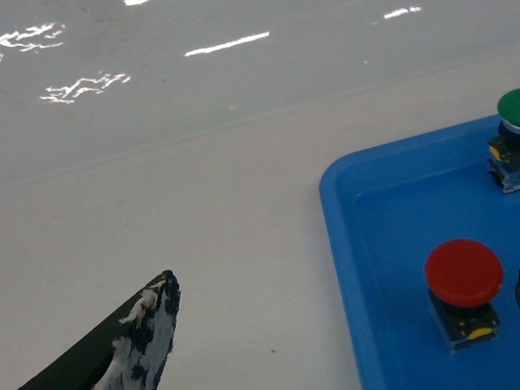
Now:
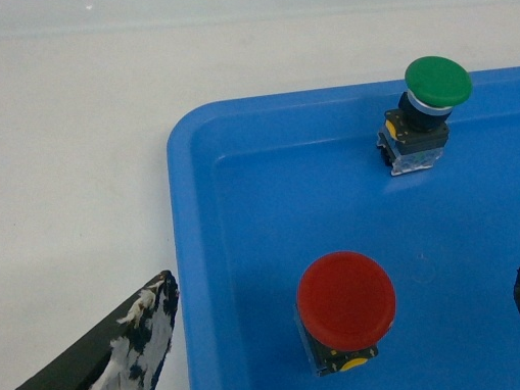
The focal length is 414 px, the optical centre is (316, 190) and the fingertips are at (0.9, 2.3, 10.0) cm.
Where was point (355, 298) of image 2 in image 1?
[468, 269]
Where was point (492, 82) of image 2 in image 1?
out of view
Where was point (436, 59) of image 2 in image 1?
out of view
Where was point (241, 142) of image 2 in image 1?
[374, 181]
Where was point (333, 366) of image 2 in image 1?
[462, 333]
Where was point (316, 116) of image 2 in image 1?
[431, 153]
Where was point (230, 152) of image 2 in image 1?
[366, 190]
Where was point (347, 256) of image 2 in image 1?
[460, 241]
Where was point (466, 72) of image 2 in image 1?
out of view
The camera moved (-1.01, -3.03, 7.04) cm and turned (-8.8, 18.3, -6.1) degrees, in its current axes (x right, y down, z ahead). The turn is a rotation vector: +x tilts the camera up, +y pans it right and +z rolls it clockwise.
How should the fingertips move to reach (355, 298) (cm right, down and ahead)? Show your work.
In image 1: (468, 269)
Lens distortion: small
Corrected for the turn = (468, 269) rotated by (8.8, -18.3, 6.1) degrees = (323, 209)
Parallax in y = 209 - 298 = -89 px
Pixels from centre = 209 - 190 = 19 px
Depth = (focal length * move down - pixels from centre * move ahead) / parallax = (414 * (-3.03) - 19 * 7.04) / (-89) = (-1254.42 - 133.76) / (-89) = -1388.18 / (-89) = 15.6 cm
Right of the camera = (x - centre x) * depth / focal length = (355 - 316) * 15.6 / 414 = 1.5 cm
Down from the camera = (y - centre y) * depth / focal length = (298 - 190) * 15.6 / 414 = 4.1 cm
Offset = (right, down, depth) - fingertips = (1.5, 4.1, 15.6) - (0.9, 2.3, 10.0) = (0.6, 1.8, 5.6) cm
Is that point where the fingertips would close? no
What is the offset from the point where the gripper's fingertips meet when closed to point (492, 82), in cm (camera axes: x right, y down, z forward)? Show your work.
In image 1: out of view, so can't triangulate
Depth by eye ~ 31.0 cm
Right of the camera ~ 13.3 cm
Down from the camera ~ -8.2 cm
Offset = (right, down, depth) - fingertips = (13.3, -8.2, 31.0) - (0.9, 2.3, 10.0) = (12.4, -10.5, 21.0) cm
Is that point where the fingertips would close? no
